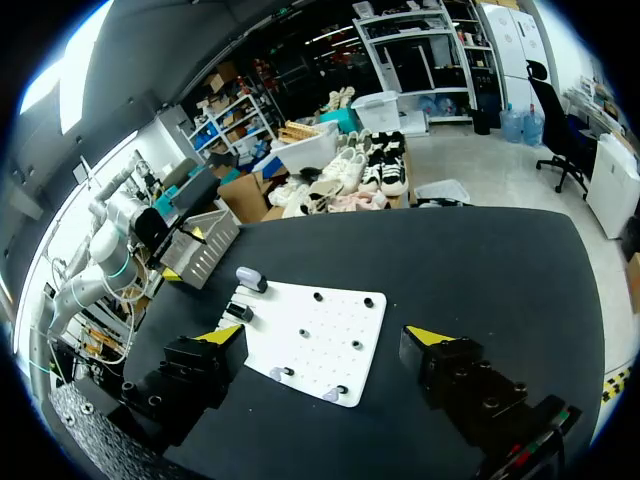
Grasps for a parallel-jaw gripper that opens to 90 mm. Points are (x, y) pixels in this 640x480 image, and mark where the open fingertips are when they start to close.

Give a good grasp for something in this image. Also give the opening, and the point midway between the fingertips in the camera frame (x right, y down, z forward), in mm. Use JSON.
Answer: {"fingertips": [[229, 314], [260, 314]], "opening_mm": 81, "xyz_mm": [-146, 116, 349]}

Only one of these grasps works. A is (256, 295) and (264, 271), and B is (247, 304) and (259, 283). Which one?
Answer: A

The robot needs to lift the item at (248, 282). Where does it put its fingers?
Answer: [[249, 292], [261, 272]]

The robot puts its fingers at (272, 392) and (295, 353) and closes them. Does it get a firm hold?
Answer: Yes

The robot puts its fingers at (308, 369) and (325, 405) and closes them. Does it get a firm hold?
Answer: No

